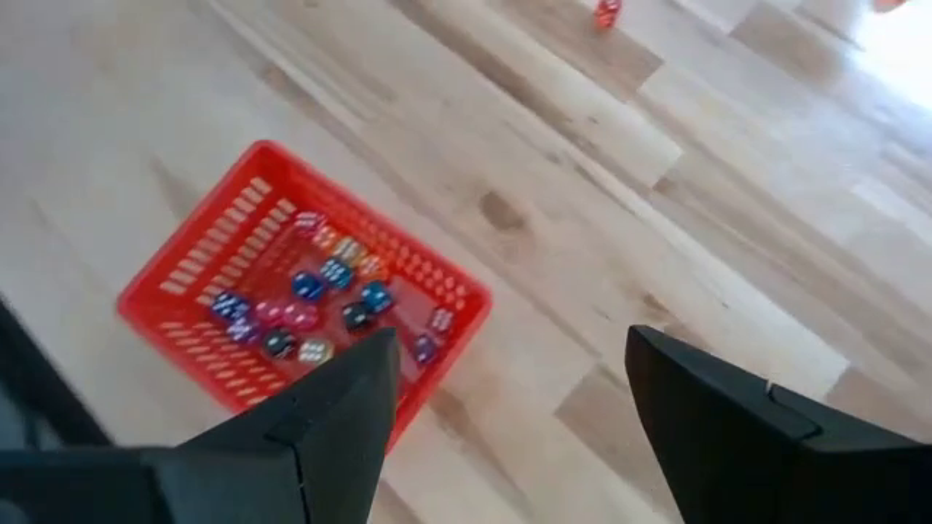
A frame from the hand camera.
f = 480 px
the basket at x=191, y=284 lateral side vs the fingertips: Left
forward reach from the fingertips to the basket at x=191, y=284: 14.0 centimetres
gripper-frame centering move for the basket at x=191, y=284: Left by 16.6 centimetres, then down by 4.6 centimetres
